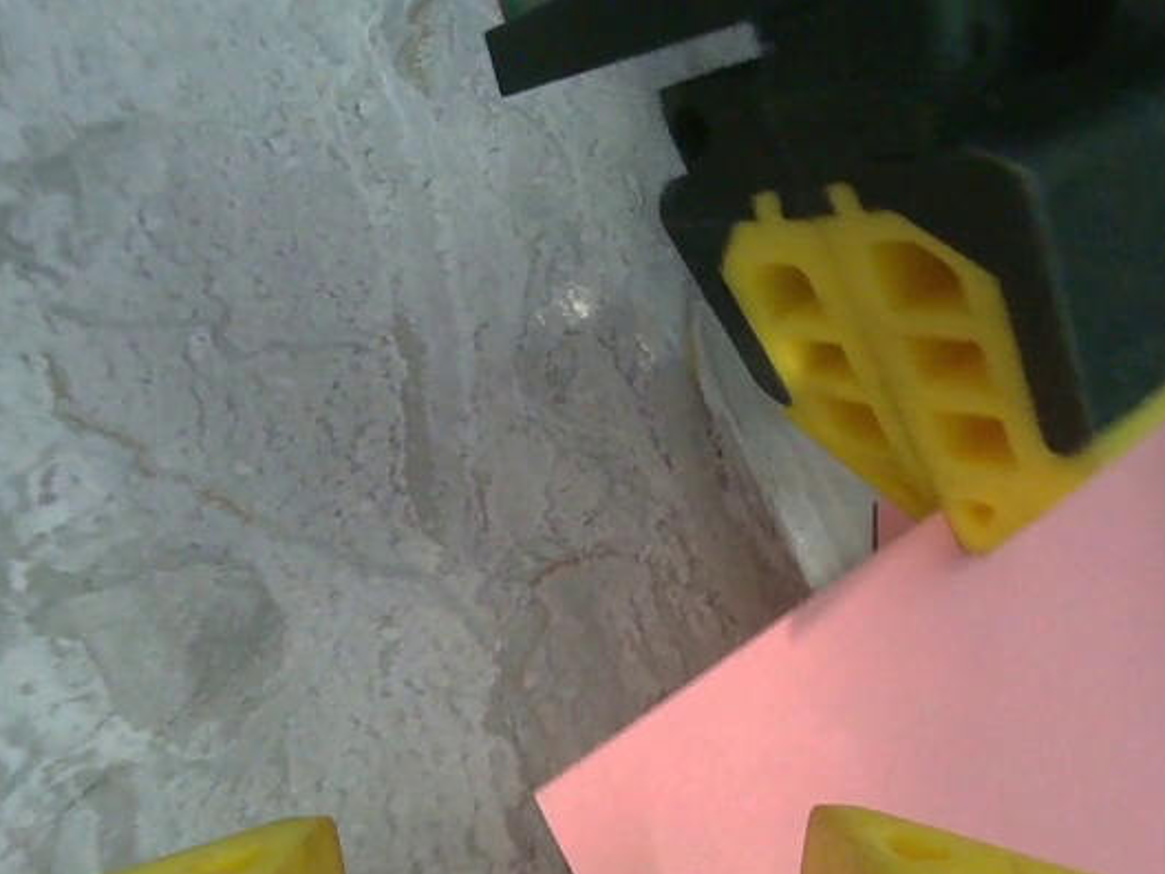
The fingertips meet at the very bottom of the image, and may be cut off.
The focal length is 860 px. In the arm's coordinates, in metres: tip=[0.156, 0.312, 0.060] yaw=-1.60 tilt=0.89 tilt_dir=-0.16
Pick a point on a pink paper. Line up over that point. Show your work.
Pink paper: at (1055, 698)
Going straight down, the gripper lands at: (562, 861)
Gap right in the image ≈ 0.079 m
Gap up in the image ≈ 0.023 m
Image right, in the arm's axes = (cos(yaw), sin(yaw)) = (cos(-1.60), sin(-1.60)) = (-0.029, -1.000)
Image up, in the arm's axes = (-sin(yaw), cos(yaw)) = (1.000, -0.029)
Move = gap right × image right + gap up × image up = 0.079 × (-0.029, -1.000) + 0.023 × (1.000, -0.029) = (0.021, -0.080) m
Goal = tip + move = (0.156, 0.312) + (0.021, -0.080) = (0.177, 0.232) m
Distance to move = √(0.021² + (-0.080)²) = 0.083 m
Lined up before moving (within 0.02 m)? 0.083 ≥ 0.02, so no
